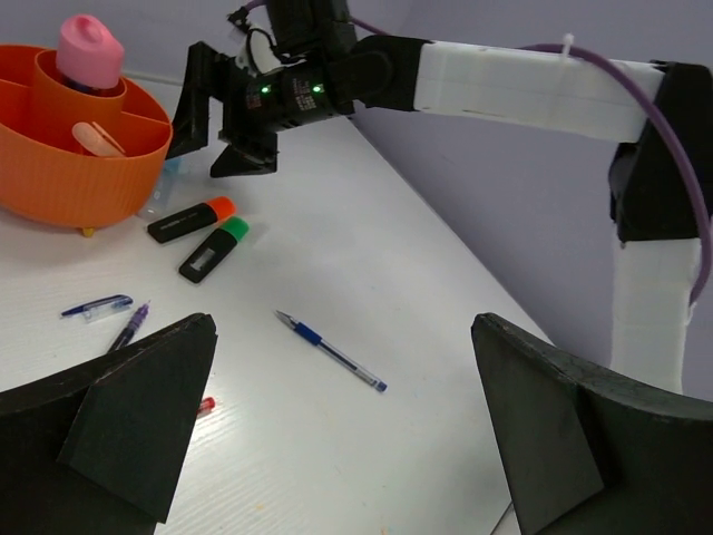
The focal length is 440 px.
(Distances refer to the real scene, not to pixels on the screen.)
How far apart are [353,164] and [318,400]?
49.9 centimetres

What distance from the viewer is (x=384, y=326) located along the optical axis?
1.732 feet

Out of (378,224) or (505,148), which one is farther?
(505,148)

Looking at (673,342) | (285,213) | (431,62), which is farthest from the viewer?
(285,213)

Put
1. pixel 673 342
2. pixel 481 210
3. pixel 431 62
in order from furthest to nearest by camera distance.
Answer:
1. pixel 481 210
2. pixel 673 342
3. pixel 431 62

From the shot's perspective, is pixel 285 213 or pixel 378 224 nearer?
pixel 285 213

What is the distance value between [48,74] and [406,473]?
17.47 inches

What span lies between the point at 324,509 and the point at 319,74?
0.36m

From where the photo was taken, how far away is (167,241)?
42.8cm

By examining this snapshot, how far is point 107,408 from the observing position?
88mm

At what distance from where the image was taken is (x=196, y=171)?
0.53 m

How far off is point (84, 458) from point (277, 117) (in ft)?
1.25

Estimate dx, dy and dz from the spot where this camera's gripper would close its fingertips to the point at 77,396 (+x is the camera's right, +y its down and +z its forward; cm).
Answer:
(-4.6, 0.6, -7.0)

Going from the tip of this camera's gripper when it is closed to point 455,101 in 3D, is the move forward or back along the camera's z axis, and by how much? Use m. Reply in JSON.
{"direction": "forward", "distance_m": 0.194}

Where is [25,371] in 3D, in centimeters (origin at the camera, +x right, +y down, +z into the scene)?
(-22.3, 6.5, 28.8)

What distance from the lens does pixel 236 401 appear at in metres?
0.36

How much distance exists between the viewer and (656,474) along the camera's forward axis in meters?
0.06

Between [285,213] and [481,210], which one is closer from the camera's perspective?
[285,213]

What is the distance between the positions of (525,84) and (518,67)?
1.3 cm

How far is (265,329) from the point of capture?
424mm

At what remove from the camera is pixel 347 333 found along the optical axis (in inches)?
19.01

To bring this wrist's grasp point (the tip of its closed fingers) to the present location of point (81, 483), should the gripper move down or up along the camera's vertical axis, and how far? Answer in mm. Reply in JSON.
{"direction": "down", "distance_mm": 23}

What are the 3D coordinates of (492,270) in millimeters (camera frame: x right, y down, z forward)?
(260, -7, 850)

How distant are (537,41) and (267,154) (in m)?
0.53

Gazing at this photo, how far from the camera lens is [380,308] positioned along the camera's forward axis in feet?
1.79

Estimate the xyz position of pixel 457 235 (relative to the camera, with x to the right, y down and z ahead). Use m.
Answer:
(0.198, -0.077, 0.884)

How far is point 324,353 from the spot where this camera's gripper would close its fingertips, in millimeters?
304
